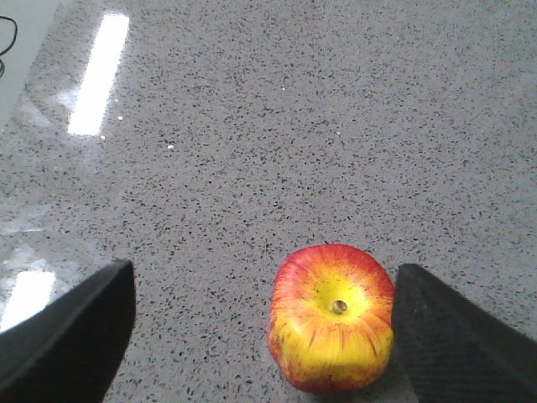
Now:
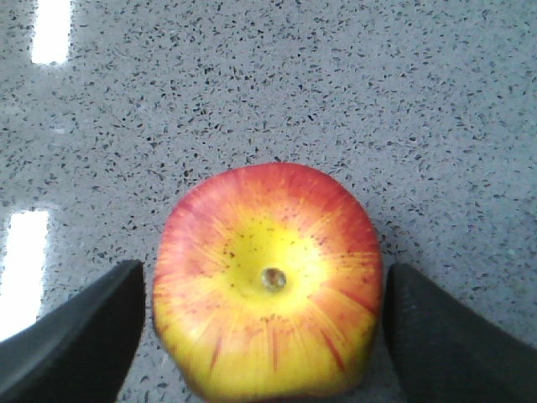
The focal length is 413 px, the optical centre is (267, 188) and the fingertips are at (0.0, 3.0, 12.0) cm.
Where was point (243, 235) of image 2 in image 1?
[324, 281]
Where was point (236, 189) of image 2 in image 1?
[320, 256]
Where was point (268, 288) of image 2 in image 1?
[337, 310]
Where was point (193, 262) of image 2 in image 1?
[298, 292]
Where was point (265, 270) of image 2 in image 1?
[335, 301]
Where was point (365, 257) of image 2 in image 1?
[389, 299]
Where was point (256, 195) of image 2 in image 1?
[331, 260]
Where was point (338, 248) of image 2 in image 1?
[375, 293]
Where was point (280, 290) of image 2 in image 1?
[343, 312]
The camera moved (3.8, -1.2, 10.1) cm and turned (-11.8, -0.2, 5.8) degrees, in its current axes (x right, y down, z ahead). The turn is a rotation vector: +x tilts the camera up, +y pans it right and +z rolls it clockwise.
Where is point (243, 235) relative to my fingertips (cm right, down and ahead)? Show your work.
In image 1: (324, 281)
Lens distortion: small
Corrected for the turn = (324, 281) rotated by (11.8, 0.2, -5.8) degrees = (329, 188)
Shift in x = 329 - 243 = 86 px
Pixels from centre = 329 - 267 = 62 px
Depth = (focal length * move right - pixels from centre * move ahead) / shift = (413 * 3.8 - 62 * 10.1) / 86 = (1569.4 - 626.2) / 86 = 943.2 / 86 = 11.0 cm
Right of the camera = (x - centre x) * depth / focal length = (243 - 267) * 11.0 / 413 = -0.6 cm
Down from the camera = (y - centre y) * depth / focal length = (235 - 188) * 11.0 / 413 = 1.3 cm
Offset = (right, down, depth) - fingertips = (-0.6, 1.3, 11.0) - (0.0, 3.0, 12.0) = (-0.6, -1.7, -1.0) cm
Is that point where the fingertips would close? no
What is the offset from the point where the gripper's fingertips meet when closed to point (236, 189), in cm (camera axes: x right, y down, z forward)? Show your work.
In image 1: (320, 256)
Lens distortion: small
Corrected for the turn = (320, 256) rotated by (11.8, 0.2, -5.8) degrees = (323, 165)
Shift in x = 323 - 236 = 87 px
Pixels from centre = 323 - 267 = 56 px
Depth = (focal length * move right - pixels from centre * move ahead) / shift = (413 * 3.8 - 56 * 10.1) / 87 = (1569.4 - 565.6) / 87 = 1003.8 / 87 = 11.5 cm
Right of the camera = (x - centre x) * depth / focal length = (236 - 267) * 11.5 / 413 = -0.9 cm
Down from the camera = (y - centre y) * depth / focal length = (189 - 188) * 11.5 / 413 = 0.0 cm
Offset = (right, down, depth) - fingertips = (-0.9, 0.0, 11.5) - (0.0, 3.0, 12.0) = (-0.9, -3.0, -0.5) cm
Is that point where the fingertips would close? no
